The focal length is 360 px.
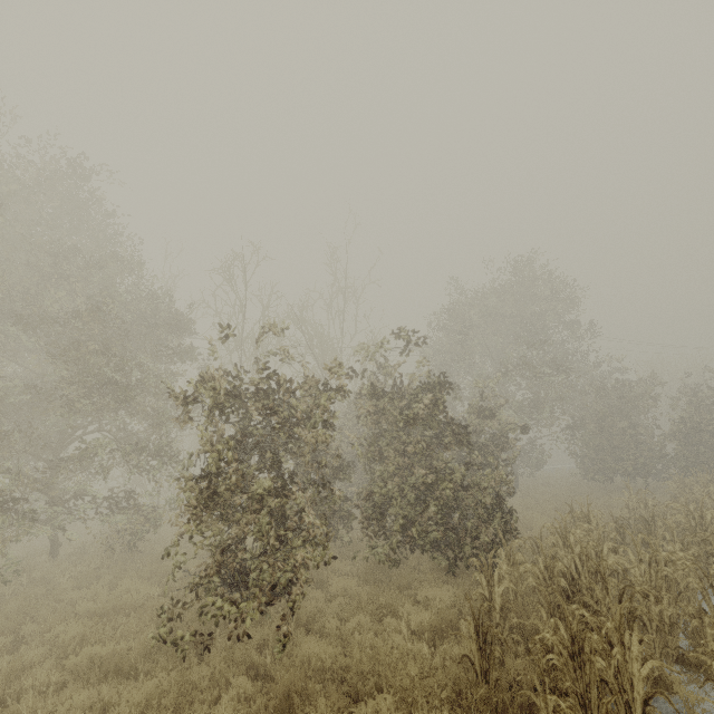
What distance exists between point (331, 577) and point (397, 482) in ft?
10.5

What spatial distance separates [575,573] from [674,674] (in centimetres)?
177

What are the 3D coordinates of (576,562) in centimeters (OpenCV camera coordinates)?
(385, 361, 626)

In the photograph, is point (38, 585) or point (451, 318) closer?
point (38, 585)

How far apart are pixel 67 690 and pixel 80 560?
1032cm

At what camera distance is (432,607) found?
22.9 ft

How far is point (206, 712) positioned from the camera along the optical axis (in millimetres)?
4891

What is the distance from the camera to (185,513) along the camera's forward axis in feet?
20.6

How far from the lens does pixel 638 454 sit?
18.6 metres

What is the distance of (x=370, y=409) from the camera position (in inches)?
340

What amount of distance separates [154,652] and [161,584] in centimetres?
396

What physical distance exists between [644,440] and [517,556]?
54.4 feet

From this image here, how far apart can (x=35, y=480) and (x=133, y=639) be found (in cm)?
563

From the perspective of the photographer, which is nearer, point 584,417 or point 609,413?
point 609,413

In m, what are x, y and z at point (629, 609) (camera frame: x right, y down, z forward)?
(3.75, 3.48, 4.91)

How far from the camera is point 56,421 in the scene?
44.0 ft

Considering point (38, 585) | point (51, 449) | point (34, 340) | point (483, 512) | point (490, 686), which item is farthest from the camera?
point (51, 449)

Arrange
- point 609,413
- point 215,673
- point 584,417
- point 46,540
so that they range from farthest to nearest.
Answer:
1. point 584,417
2. point 609,413
3. point 46,540
4. point 215,673

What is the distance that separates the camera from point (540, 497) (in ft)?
63.2

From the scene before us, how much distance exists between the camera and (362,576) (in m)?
9.26

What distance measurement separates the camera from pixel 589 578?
5926 mm

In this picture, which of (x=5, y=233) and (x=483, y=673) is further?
(x=5, y=233)

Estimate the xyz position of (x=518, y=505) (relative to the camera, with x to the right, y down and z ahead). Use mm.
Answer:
(7726, 7138, 17109)
